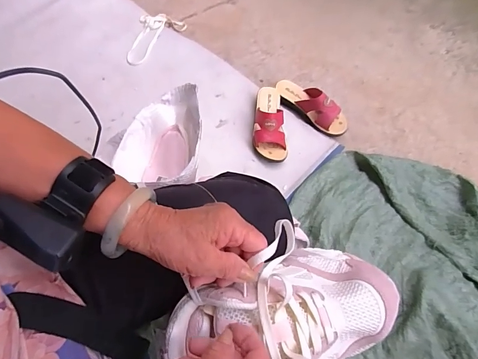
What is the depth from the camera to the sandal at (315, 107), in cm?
92.4
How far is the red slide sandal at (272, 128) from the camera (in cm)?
88.9
